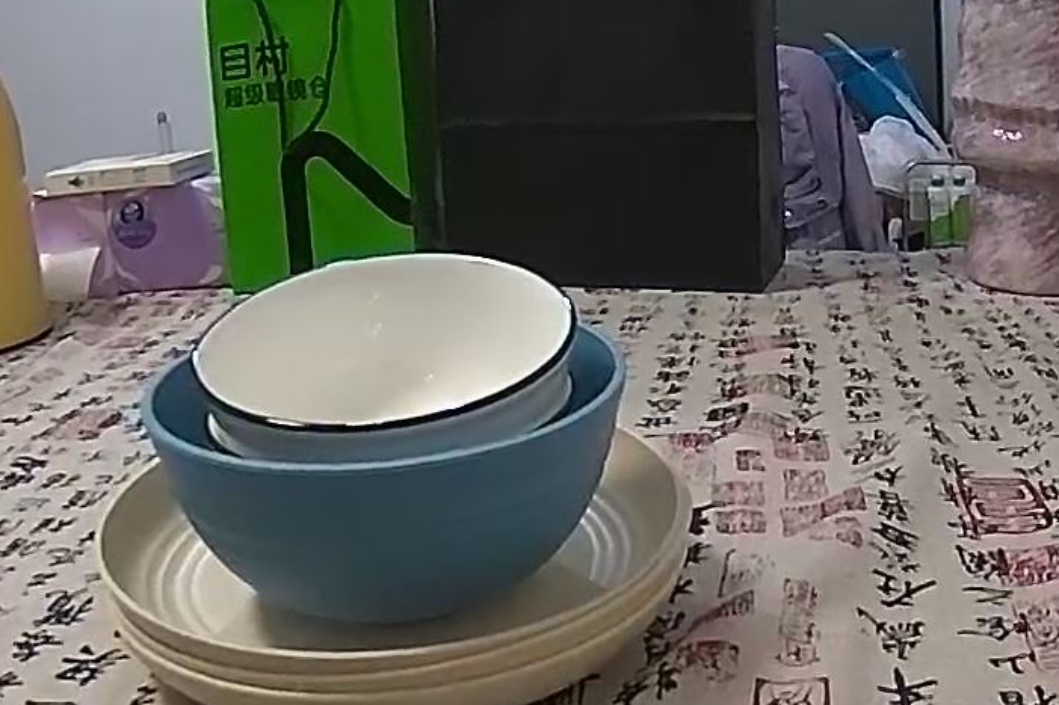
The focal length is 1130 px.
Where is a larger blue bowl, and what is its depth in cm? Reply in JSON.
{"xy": [387, 506], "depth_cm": 28.7}
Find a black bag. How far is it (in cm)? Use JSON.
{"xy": [606, 76], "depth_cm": 79.9}
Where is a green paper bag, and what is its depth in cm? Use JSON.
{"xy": [319, 129], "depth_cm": 89.1}
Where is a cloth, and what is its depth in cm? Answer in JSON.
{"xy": [1006, 529], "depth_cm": 41.6}
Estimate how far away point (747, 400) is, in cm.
57.3
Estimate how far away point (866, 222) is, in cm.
147.7
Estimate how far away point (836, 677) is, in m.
0.327
